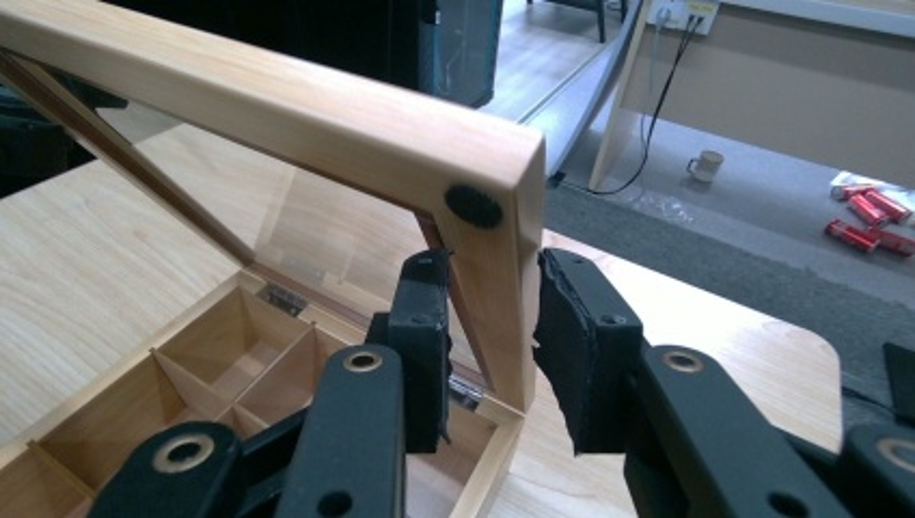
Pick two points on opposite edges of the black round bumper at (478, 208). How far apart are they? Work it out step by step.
Real span ≈ 1.2 cm
Endpoints: (445, 192), (499, 219)
Span in pixels = √((499 − 445)² + (219 − 192)²) = 60 px
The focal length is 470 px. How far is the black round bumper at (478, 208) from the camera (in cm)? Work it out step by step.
Depth = focal length × real span / span in pixels = 470 × 1.2 / 60 = 9.4 cm
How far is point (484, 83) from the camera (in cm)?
207.4
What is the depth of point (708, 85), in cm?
136.7
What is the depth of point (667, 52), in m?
1.357
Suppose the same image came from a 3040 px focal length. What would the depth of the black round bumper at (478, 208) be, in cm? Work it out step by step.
Depth = focal length × real span / span in pixels = 3040 × 1.2 / 60 = 60.8 cm
